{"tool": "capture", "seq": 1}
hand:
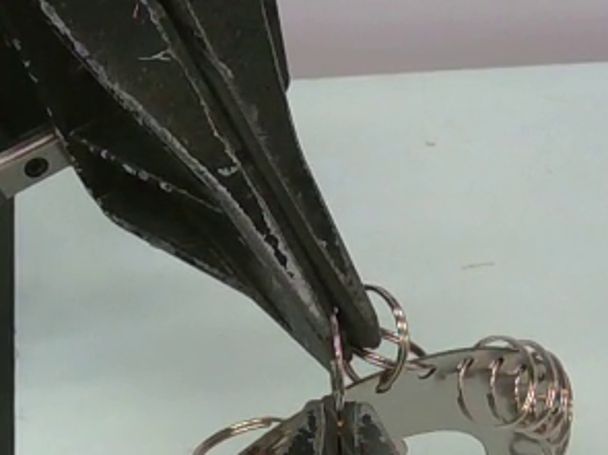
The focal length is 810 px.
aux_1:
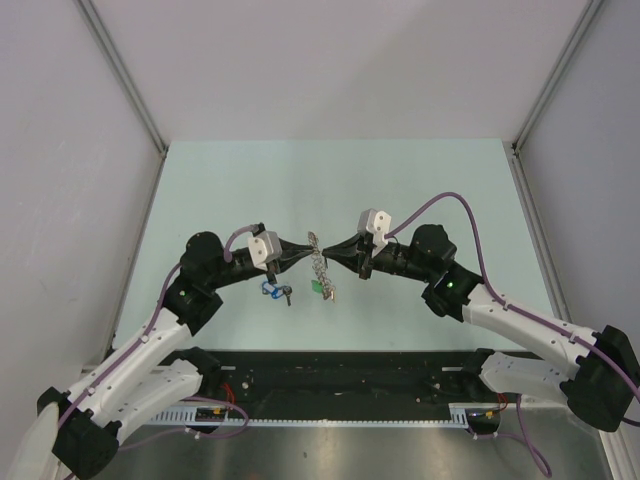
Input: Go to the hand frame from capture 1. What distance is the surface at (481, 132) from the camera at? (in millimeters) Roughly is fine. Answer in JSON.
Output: {"value_mm": 690}
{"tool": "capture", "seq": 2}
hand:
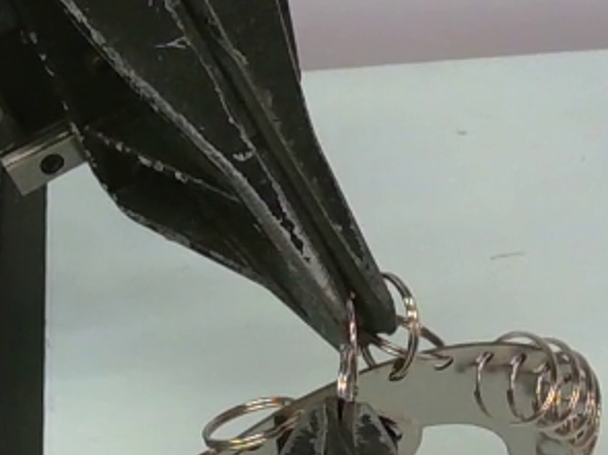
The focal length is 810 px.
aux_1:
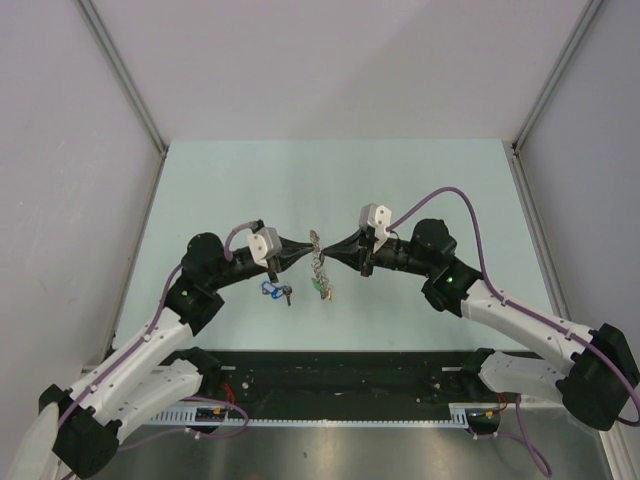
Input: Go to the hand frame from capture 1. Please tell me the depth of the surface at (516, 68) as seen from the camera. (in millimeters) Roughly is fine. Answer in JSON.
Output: {"value_mm": 767}
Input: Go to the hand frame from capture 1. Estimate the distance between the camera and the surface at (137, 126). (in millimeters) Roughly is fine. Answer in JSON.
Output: {"value_mm": 193}
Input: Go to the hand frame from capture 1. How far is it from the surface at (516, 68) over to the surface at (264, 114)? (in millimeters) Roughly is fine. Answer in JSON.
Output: {"value_mm": 646}
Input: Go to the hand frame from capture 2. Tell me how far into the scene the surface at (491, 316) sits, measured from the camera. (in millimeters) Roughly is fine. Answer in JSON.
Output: {"value_mm": 522}
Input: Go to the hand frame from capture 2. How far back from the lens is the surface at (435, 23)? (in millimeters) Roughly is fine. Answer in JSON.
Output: {"value_mm": 779}
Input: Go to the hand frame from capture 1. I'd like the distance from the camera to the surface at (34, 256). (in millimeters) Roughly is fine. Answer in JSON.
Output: {"value_mm": 557}
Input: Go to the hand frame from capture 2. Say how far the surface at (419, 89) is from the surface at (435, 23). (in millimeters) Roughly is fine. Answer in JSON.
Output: {"value_mm": 108}
